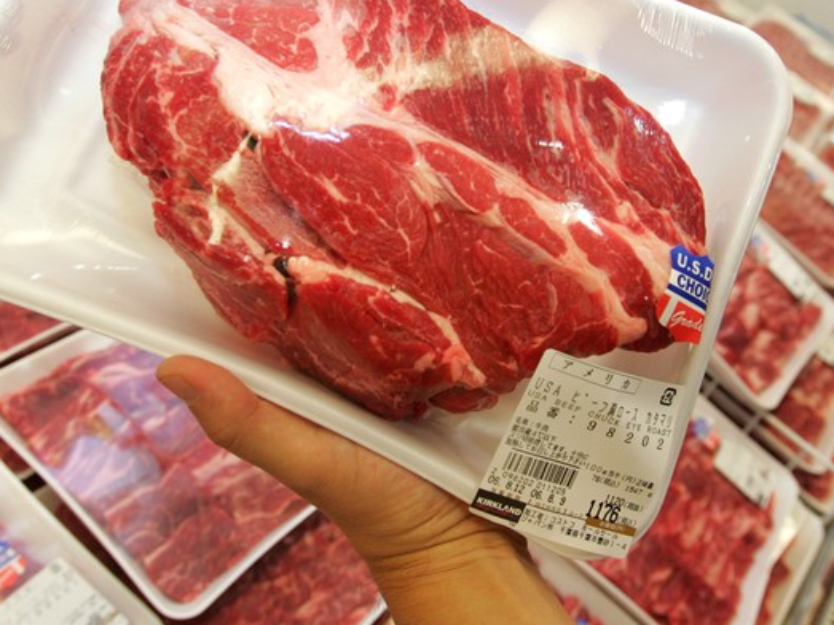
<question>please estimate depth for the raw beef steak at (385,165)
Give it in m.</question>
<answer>0.386</answer>
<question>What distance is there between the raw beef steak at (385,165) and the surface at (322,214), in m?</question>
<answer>0.029</answer>
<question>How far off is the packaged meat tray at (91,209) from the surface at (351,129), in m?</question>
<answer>0.107</answer>
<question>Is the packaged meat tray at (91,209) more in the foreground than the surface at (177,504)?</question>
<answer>yes</answer>
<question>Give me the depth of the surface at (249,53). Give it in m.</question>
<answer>0.393</answer>
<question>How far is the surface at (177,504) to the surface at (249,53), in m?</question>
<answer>0.307</answer>
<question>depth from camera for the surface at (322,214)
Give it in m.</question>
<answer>0.380</answer>
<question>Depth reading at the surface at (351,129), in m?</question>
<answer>0.387</answer>
